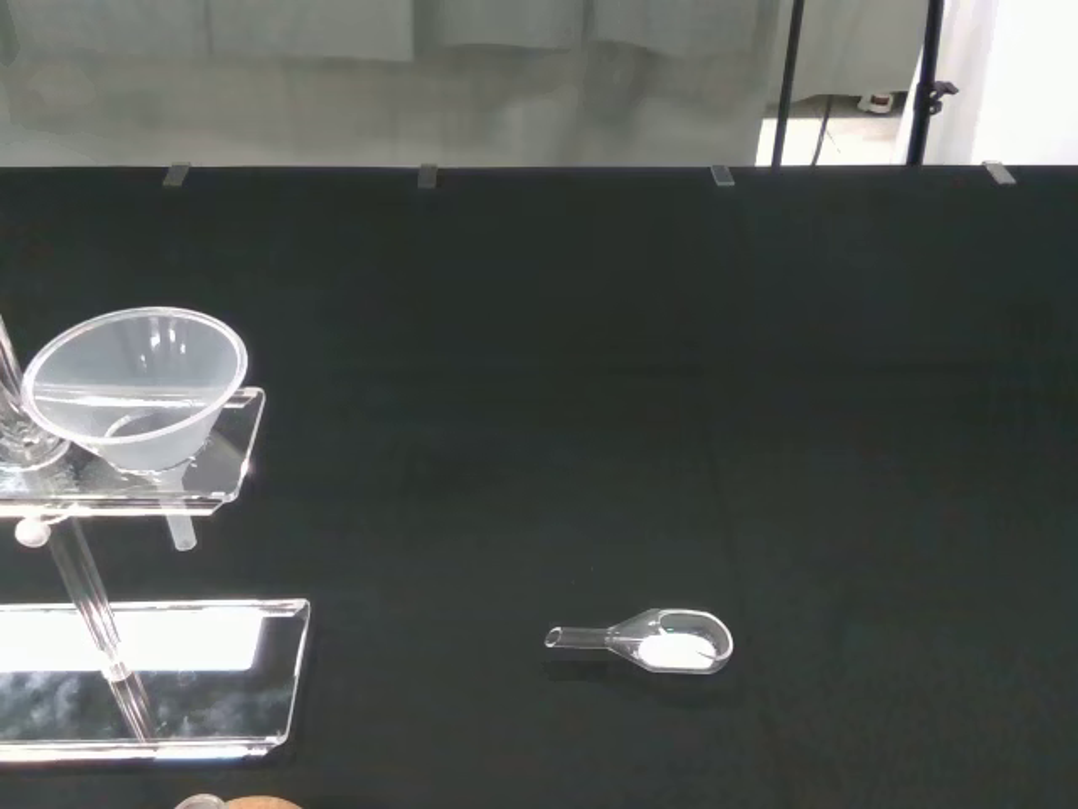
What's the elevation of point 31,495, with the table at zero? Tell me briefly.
Relative to the table, the height of point 31,495 is 17.0 centimetres.

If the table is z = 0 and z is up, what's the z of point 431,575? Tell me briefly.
Measured up from the table, point 431,575 is at 0.0 centimetres.

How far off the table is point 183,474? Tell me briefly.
Point 183,474 is 17.5 centimetres above the table.

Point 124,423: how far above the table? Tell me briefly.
Point 124,423 is 18.1 centimetres above the table.

